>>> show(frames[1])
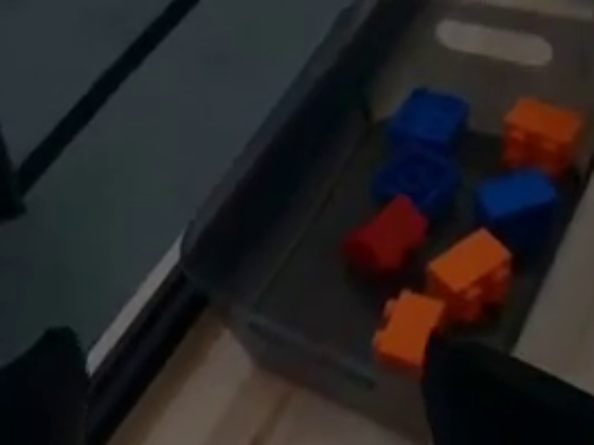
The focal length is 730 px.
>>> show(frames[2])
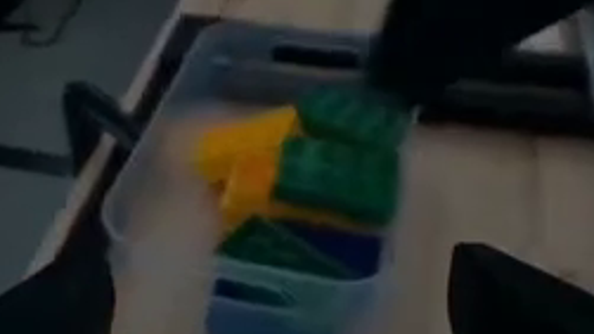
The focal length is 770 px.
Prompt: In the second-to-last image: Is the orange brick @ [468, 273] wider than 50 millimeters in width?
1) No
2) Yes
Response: 1

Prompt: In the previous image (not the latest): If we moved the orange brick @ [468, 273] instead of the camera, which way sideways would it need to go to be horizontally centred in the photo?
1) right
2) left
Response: 2

